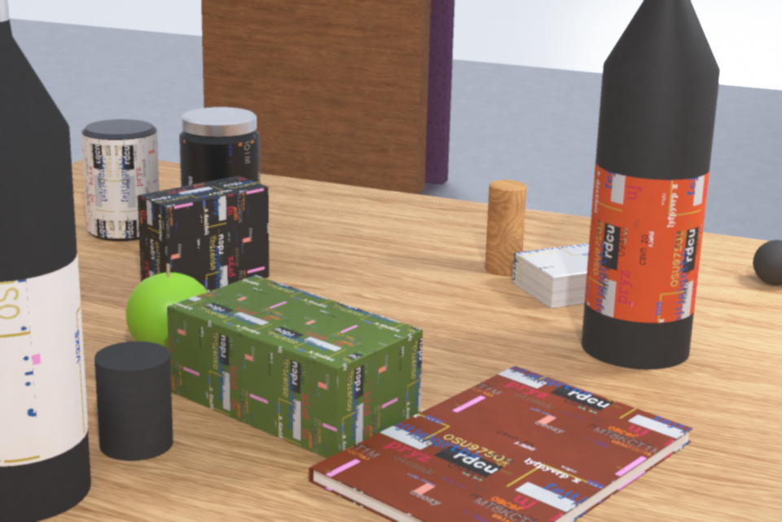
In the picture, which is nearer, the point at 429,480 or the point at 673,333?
the point at 429,480

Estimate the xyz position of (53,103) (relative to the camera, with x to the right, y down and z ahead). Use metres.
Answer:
(-0.194, -0.090, 0.727)

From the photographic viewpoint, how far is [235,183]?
115.8 cm

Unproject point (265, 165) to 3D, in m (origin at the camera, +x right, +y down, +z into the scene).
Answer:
(-0.384, -0.292, 3.864)

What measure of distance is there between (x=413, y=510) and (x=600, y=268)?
0.310 m

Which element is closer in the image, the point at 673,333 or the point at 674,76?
the point at 674,76

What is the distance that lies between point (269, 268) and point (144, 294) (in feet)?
0.705

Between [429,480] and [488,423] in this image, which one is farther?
[488,423]

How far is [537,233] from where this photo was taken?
4.357 feet

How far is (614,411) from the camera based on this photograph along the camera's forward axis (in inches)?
35.57

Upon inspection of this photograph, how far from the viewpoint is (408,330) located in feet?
2.904

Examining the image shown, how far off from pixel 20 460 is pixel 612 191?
479mm

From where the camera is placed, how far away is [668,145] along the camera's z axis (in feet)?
3.091

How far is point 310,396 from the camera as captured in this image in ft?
2.772

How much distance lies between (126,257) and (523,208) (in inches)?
15.14

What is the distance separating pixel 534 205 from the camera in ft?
11.951

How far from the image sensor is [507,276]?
1.199 metres
